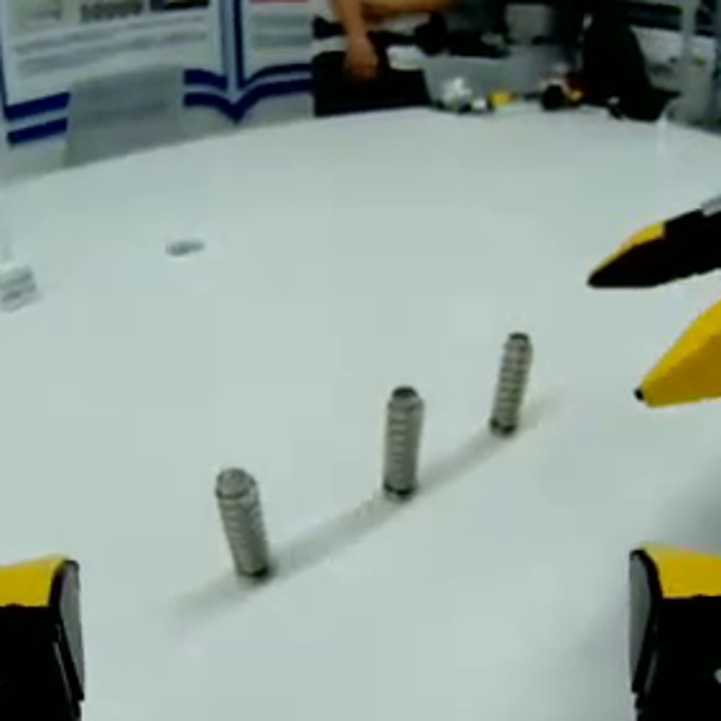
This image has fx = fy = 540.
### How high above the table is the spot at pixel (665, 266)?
Its height is 10.3cm.

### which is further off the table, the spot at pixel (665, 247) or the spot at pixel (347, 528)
The spot at pixel (665, 247) is higher.

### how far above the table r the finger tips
I'd estimate 8.9cm.

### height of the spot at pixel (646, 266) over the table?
Its height is 10.1cm.

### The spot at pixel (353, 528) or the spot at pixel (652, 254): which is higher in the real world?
It's the spot at pixel (652, 254).

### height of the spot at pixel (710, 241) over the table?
It's 11.9cm up.

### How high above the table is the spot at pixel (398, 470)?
It's 1.7cm up.

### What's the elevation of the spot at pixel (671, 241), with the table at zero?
Its height is 11.5cm.

